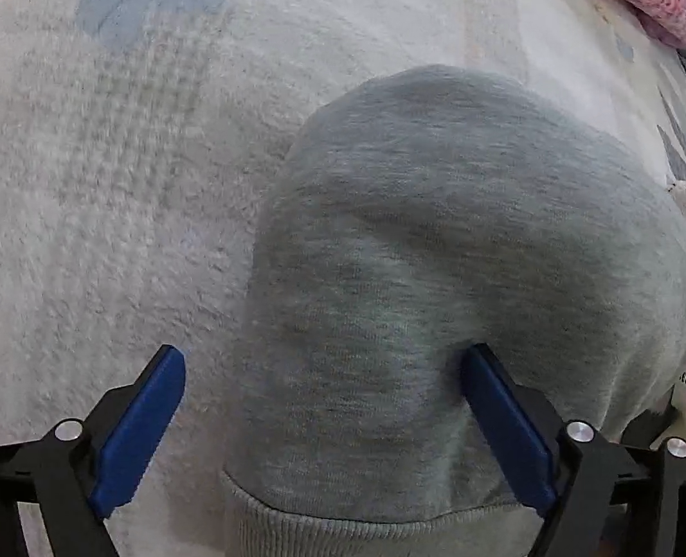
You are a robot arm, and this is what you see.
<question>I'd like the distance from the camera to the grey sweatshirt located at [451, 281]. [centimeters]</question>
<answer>Roughly 10.6 cm from the viewpoint.</answer>
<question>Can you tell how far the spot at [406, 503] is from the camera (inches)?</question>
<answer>It's 4.2 in away.</answer>
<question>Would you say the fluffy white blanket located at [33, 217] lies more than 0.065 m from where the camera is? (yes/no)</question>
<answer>Yes.</answer>
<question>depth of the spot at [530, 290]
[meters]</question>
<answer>That's 0.108 m.</answer>
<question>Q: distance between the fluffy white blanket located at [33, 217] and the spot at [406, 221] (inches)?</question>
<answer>My estimate is 5.8 in.</answer>
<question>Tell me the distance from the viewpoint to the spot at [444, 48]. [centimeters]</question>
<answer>I'd say 21.0 cm.</answer>
